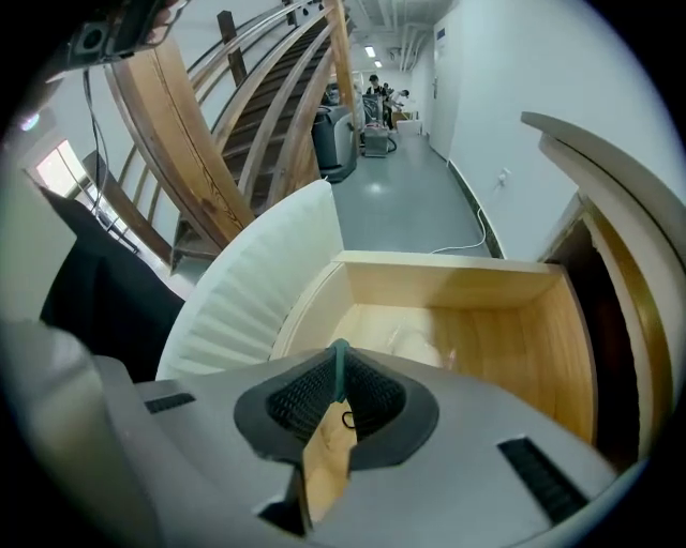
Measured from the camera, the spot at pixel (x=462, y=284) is 0.16 m away.
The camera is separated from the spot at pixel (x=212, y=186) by 0.36 m.
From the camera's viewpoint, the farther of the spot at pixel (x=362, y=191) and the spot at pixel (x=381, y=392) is the spot at pixel (x=362, y=191).
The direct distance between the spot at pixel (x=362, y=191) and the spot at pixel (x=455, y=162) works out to 1.27 m.
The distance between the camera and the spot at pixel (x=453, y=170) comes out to 1.51 m.
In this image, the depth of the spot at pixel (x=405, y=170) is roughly 1.68 m.
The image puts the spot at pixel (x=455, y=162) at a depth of 1.49 m.
